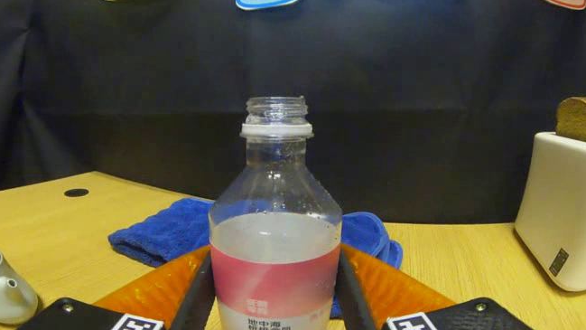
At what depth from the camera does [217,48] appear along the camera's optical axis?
1.274 ft

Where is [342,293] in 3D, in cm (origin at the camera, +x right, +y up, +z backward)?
(2.3, -6.7, -12.0)

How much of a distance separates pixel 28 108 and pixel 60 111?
246 millimetres

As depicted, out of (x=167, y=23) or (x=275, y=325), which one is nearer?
(x=275, y=325)

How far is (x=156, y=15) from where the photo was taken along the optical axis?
0.402 meters

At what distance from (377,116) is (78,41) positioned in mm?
665

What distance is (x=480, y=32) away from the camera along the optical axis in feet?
0.902

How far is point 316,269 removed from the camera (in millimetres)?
109

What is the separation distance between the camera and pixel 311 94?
0.369 m

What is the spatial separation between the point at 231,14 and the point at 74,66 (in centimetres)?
44.3

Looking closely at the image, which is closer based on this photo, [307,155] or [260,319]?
[260,319]

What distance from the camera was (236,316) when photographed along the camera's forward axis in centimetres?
11.6

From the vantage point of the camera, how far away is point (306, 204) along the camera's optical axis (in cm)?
11.2

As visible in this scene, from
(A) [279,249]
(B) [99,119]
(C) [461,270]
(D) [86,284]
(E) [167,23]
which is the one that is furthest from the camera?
(B) [99,119]

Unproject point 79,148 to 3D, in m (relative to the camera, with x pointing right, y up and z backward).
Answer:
(-0.544, 0.027, -0.591)

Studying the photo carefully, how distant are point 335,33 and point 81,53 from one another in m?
0.561

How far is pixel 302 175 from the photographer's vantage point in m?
0.117
